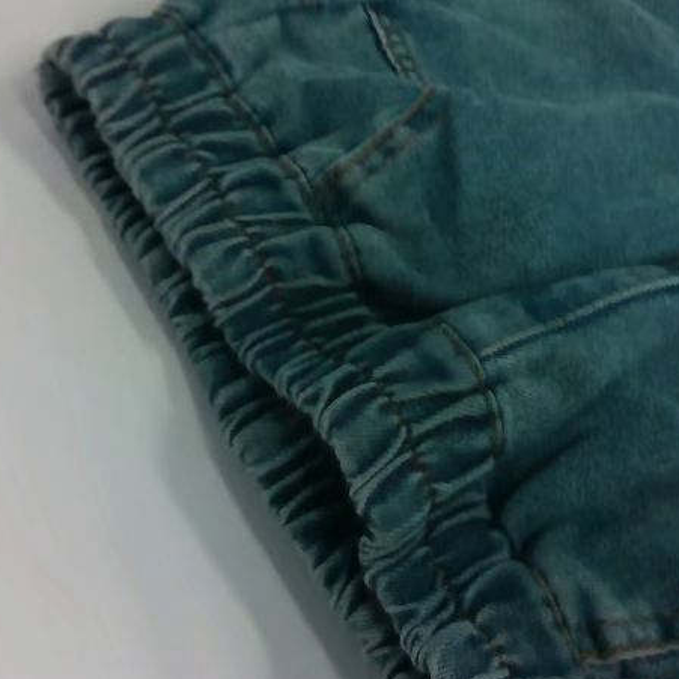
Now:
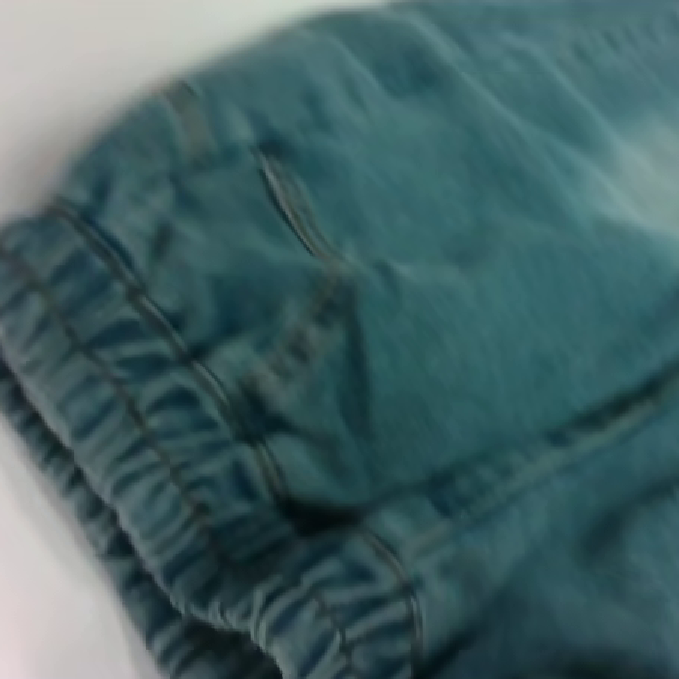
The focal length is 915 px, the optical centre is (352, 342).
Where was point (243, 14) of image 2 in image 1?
out of view
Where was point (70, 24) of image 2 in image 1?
out of view
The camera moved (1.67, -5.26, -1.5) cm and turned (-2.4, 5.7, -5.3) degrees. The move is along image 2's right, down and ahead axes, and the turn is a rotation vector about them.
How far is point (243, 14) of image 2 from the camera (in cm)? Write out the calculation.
Same point in image 1: out of view, so can't triangulate
Depth ≈ 35.2 cm
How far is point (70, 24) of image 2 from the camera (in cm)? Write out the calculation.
Same point in image 1: out of view, so can't triangulate
Depth ≈ 30.9 cm
